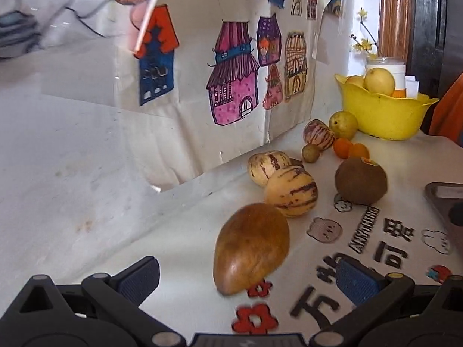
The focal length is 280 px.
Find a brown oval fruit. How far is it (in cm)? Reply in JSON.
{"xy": [254, 240], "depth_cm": 18.4}
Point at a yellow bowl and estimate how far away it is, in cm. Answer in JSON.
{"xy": [385, 117], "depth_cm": 44.4}
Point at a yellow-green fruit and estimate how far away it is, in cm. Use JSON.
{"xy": [378, 78], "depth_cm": 40.0}
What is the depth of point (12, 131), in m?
0.124
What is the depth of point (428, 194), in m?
0.307
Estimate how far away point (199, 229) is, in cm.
25.6
